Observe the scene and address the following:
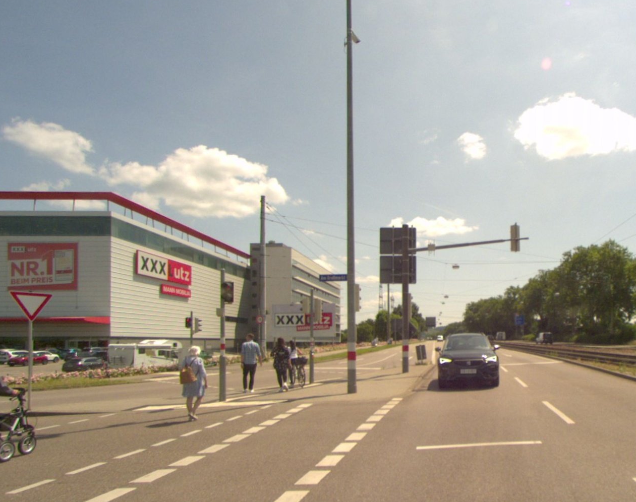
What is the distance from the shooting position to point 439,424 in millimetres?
7755

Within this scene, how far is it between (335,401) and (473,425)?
16.0ft

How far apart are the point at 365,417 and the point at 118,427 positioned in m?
5.24

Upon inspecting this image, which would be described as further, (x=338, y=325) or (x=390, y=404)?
(x=338, y=325)

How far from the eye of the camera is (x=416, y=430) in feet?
24.8

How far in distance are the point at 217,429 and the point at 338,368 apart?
17.5 metres

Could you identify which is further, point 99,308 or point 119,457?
point 99,308

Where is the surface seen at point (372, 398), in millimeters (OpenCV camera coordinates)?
(1467, 3958, 12204)

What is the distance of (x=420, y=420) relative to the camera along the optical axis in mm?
8422

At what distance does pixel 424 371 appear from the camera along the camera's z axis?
61.8 feet

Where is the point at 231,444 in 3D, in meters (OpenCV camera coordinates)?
(-1.37, 3.20, 7.88)

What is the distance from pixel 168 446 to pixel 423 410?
495 centimetres

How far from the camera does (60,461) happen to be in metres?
7.87

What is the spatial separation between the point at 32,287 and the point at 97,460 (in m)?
96.7

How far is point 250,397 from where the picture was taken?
14790 millimetres

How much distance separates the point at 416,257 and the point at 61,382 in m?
17.2

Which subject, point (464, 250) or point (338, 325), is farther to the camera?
point (338, 325)

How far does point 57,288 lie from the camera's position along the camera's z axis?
93.5 meters

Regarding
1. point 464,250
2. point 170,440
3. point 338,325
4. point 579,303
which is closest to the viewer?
point 170,440

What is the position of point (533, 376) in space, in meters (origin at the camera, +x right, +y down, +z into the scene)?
(7.96, 4.52, 15.34)

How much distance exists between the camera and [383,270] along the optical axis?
19.8 m

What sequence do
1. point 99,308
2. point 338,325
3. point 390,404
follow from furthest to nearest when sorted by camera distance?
point 99,308 > point 338,325 > point 390,404

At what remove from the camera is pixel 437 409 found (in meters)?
9.68
